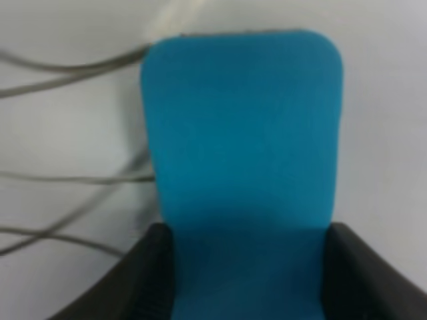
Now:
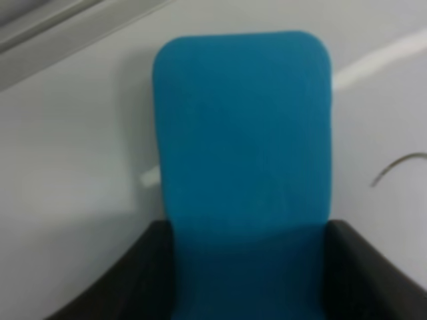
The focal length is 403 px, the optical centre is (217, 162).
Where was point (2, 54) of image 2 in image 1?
out of view
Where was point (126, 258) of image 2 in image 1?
on the gripper
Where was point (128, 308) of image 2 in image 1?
on the gripper
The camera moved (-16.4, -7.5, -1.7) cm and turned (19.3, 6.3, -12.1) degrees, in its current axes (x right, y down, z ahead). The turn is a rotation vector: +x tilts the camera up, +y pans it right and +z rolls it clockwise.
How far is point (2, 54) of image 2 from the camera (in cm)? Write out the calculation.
Match in image 1: out of view, so can't triangulate
Depth by eye ≈ 13.4 cm
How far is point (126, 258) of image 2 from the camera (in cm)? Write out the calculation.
Match in image 1: it moves with the camera, so can't triangulate
Depth by eye ≈ 9.9 cm
